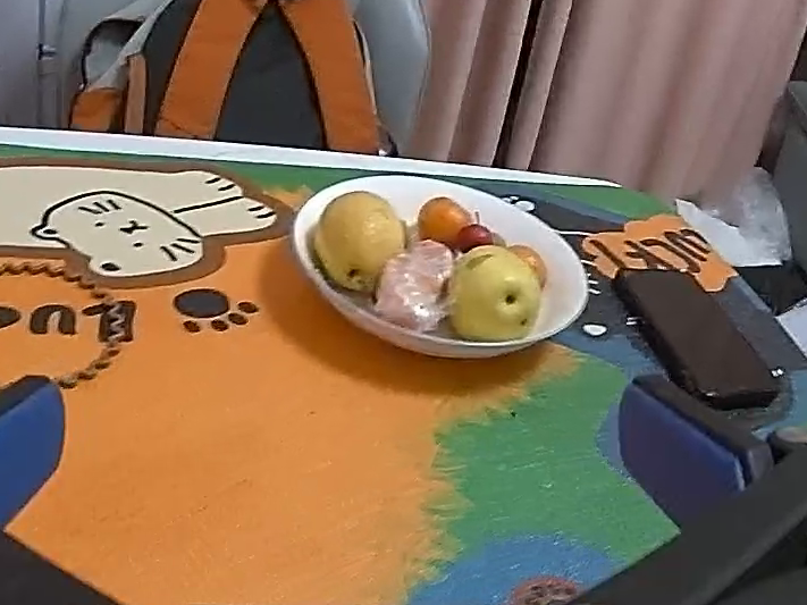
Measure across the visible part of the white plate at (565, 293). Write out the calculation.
True size ≈ 20.4 cm
Edge pixels: (294, 223), (580, 312)
Apparent size = sqrt((580 - 294)^2 + (312 - 223)^2) = 300 px
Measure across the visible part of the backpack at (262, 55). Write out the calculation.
True size ≈ 35.0 cm
Edge pixels: (85, 41), (368, 64)
Apparent size = sqrt((368 - 85)^2 + (64 - 41)^2) = 284 px
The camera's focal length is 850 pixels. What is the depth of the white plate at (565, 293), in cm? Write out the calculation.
Depth = focal length * true size / apparent size = 850 * 20.4 / 300 = 57.8 cm
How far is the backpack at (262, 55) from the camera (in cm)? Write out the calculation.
Depth = focal length * true size / apparent size = 850 * 35.0 / 284 = 104.8 cm
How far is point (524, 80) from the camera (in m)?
2.015
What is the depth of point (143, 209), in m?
0.637
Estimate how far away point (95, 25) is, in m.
1.014
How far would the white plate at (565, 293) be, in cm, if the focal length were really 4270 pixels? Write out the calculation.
Depth = focal length * true size / apparent size = 4270 * 20.4 / 300 = 290.4 cm
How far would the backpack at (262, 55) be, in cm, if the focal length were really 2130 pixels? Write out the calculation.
Depth = focal length * true size / apparent size = 2130 * 35.0 / 284 = 262.5 cm
